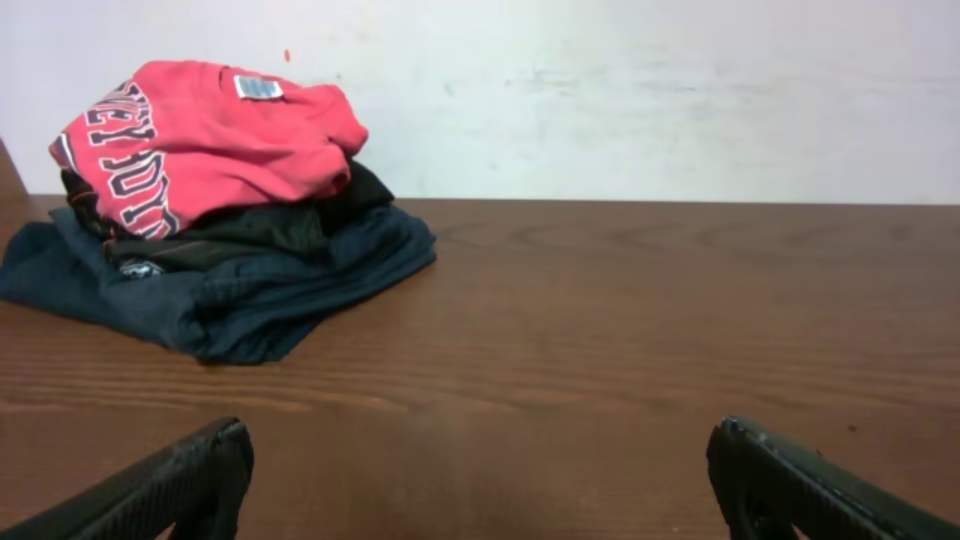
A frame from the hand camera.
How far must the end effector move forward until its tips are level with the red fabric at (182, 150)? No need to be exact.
29 cm.
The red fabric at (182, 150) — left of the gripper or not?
Yes.
